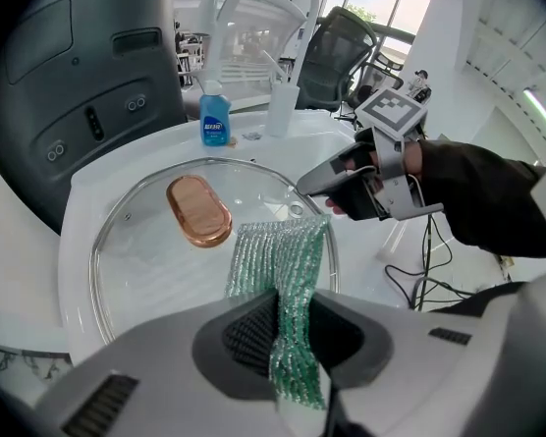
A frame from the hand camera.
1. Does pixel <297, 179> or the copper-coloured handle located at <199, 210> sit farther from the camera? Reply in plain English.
pixel <297, 179>
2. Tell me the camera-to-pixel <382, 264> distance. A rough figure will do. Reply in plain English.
Looks like 180 millimeters.
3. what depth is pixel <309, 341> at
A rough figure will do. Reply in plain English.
Around 90 millimeters.
